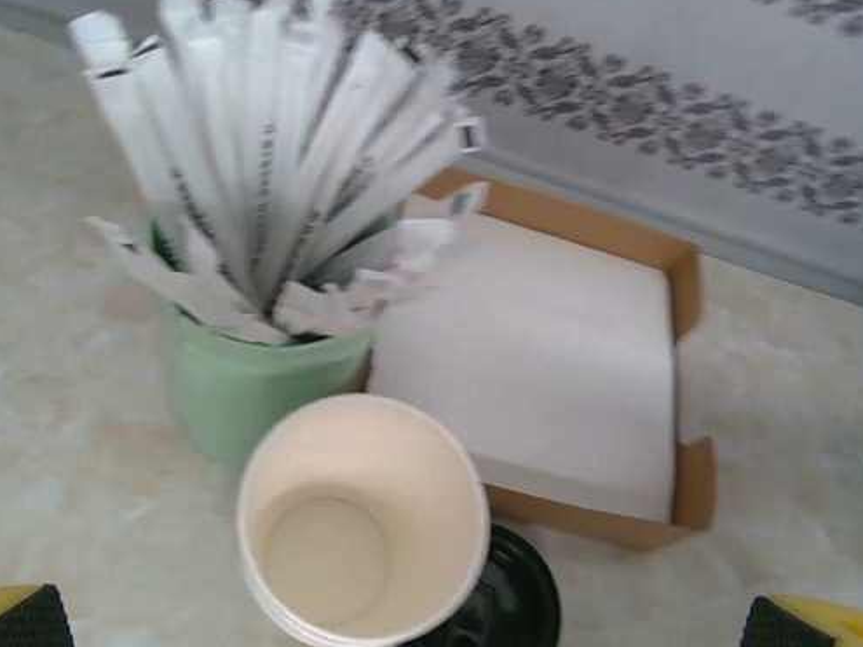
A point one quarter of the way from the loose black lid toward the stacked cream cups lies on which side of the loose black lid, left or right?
left
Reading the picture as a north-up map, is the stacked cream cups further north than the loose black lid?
yes
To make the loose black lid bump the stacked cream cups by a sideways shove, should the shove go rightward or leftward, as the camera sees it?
leftward
